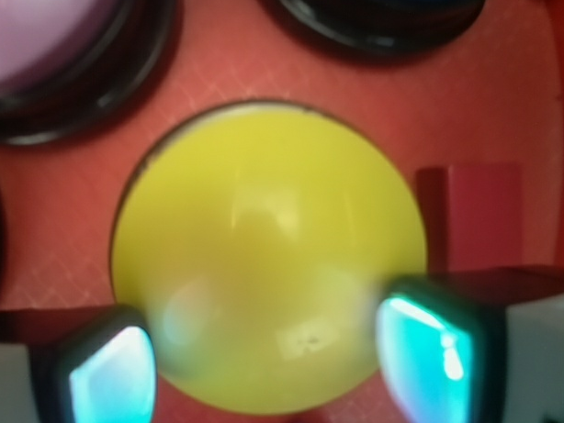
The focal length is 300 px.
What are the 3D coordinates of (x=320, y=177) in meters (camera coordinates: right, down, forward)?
(0.008, -0.007, 0.065)

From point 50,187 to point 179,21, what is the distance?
0.07 meters

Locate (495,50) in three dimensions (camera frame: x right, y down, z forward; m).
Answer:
(0.081, -0.061, 0.109)

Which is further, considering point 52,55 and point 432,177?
point 432,177

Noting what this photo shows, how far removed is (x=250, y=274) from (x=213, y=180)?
0.02m

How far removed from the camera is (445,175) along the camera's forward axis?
91mm

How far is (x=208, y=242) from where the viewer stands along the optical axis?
0.201 feet

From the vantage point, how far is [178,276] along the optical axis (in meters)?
0.06

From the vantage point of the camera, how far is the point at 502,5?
110 millimetres

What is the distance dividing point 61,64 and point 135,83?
0.065ft

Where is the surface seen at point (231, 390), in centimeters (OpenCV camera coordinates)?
(-1.1, 4.0, 6.5)

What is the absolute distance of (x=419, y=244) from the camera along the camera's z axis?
0.07 m

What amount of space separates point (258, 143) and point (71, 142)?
65 mm

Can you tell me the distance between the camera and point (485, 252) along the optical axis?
93 mm

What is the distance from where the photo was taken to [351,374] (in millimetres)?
69

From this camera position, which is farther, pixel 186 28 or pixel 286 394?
pixel 186 28

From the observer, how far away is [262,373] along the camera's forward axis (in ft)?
0.21

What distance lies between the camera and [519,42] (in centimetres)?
11.1

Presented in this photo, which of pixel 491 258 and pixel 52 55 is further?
pixel 491 258

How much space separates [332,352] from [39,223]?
9.5 cm

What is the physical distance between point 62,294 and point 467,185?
131mm
